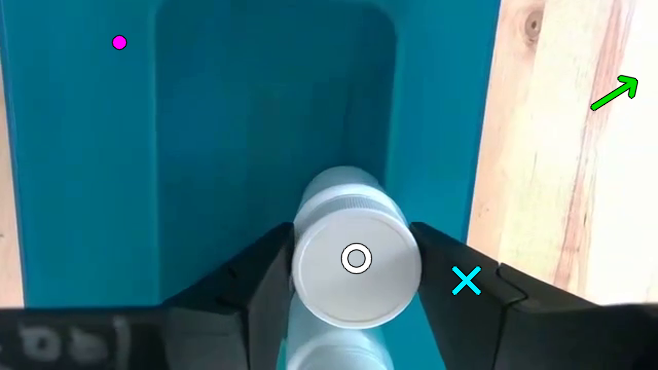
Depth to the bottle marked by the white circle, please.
4 inches
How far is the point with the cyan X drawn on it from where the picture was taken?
3 inches
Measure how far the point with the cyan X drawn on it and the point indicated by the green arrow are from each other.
7 inches
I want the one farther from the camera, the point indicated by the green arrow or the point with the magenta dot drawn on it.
the point indicated by the green arrow
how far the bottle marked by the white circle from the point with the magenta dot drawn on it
5 inches
